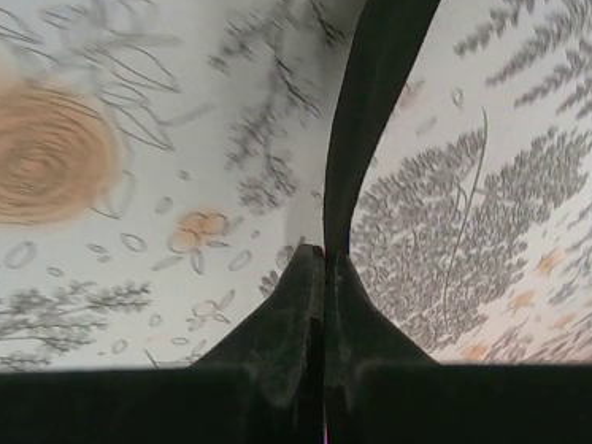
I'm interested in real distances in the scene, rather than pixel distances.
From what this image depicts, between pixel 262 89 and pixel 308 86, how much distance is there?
12 mm

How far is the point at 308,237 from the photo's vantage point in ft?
0.654

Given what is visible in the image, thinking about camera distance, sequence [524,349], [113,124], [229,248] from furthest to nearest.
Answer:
[524,349] → [229,248] → [113,124]

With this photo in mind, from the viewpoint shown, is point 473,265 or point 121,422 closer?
point 121,422

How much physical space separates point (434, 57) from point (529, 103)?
4.8 centimetres

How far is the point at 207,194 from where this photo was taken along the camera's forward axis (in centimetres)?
16.7

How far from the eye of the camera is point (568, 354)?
414 millimetres

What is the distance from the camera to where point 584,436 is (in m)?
0.031

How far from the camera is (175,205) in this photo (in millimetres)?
166

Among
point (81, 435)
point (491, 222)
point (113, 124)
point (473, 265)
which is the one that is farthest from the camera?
point (473, 265)

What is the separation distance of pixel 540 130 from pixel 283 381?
0.534 feet

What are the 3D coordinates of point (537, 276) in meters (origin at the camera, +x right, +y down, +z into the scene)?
(0.116, 0.026, 0.295)

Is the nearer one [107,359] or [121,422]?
[121,422]

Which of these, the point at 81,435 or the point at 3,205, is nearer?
the point at 81,435

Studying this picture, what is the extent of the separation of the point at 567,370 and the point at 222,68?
0.118 metres

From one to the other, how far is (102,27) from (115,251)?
0.068 meters

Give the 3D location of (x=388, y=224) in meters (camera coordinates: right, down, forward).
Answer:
(0.031, 0.001, 0.211)

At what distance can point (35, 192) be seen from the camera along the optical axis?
14.5cm

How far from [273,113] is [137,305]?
0.077 meters

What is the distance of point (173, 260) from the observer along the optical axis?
18.2 cm

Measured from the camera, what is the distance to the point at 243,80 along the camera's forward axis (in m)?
0.143

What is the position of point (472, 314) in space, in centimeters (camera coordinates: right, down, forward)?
(8.4, 4.4, 29.7)

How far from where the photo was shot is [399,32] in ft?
0.466
